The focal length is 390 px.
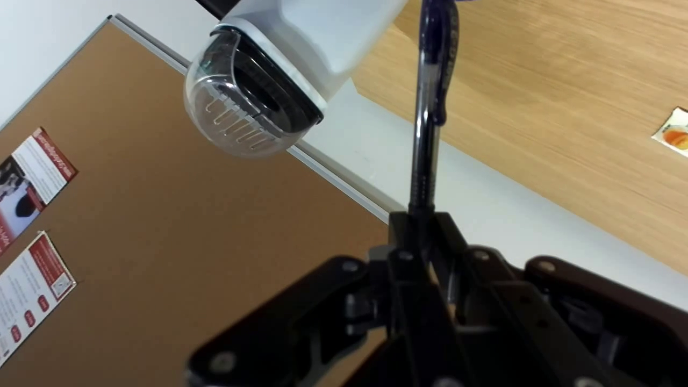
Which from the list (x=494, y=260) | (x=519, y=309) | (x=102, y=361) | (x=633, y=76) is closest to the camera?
(x=519, y=309)

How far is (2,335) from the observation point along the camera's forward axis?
3.016ft

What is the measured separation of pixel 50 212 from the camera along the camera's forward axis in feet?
3.353

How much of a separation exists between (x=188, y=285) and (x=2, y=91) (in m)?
1.035

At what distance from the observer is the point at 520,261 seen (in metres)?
0.676

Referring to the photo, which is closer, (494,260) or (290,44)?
(494,260)

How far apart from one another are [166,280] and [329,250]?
371 mm

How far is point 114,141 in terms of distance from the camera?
1.055 metres

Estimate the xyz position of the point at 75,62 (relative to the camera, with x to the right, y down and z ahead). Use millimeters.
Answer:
(-847, -411, 1230)

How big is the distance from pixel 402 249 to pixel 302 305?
0.043 metres

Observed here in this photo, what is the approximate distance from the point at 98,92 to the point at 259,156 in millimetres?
1003

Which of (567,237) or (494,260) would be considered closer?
(494,260)

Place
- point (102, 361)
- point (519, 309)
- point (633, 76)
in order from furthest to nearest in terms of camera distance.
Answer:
point (102, 361) → point (633, 76) → point (519, 309)

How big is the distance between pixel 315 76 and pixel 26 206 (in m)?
1.066

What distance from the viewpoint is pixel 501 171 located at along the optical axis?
69.3cm

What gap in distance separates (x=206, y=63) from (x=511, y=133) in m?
0.420

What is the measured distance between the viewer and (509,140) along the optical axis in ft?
1.919

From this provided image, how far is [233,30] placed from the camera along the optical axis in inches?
14.05

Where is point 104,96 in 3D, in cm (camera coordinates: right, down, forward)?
(-69.9, -28.2, 113.4)

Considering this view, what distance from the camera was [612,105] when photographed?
0.393 m

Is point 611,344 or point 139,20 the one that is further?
point 139,20

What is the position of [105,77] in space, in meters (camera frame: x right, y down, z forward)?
(-0.714, -0.345, 1.163)

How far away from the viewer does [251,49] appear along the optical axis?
0.354 metres
